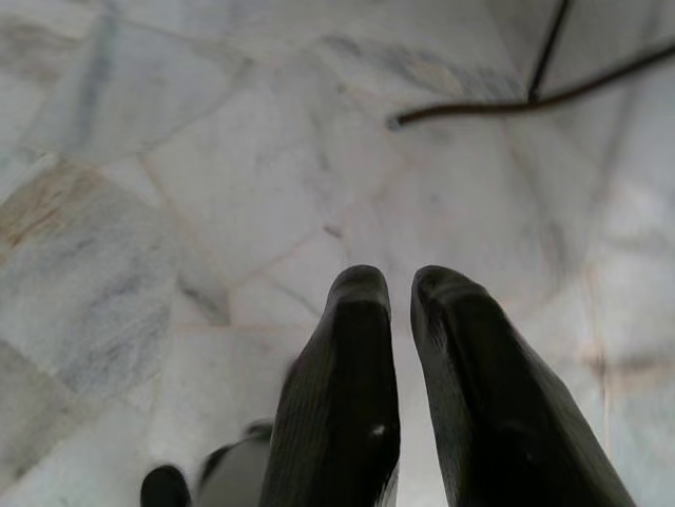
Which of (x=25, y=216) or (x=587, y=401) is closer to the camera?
(x=587, y=401)

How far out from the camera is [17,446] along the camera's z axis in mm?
680

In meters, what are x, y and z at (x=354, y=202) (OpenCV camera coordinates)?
(0.030, -0.085, 0.752)

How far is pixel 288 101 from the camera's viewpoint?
826 millimetres

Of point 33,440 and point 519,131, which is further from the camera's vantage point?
point 519,131

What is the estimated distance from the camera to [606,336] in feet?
2.182

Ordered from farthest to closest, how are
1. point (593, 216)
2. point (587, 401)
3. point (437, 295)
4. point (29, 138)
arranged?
point (29, 138) > point (593, 216) > point (587, 401) > point (437, 295)

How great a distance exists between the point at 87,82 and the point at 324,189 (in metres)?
0.550

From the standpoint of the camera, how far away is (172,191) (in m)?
0.787

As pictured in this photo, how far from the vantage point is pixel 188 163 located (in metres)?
0.806

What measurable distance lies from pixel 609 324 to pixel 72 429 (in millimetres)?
876

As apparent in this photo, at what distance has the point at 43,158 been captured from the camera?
2.723ft

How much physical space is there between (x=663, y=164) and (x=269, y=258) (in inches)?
29.60

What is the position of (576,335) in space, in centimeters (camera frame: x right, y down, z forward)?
(37.8, 13.4, 66.8)

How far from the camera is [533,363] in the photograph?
0.214 ft

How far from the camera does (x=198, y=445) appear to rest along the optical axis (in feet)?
2.165

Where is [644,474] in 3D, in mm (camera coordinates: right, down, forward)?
(450, 328, 620)

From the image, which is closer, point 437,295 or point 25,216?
point 437,295

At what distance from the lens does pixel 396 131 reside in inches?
31.47

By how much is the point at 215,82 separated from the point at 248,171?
21.1cm

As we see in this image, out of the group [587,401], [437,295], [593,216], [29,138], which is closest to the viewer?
[437,295]

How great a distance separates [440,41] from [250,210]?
0.511 m

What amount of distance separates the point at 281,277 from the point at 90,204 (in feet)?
1.306
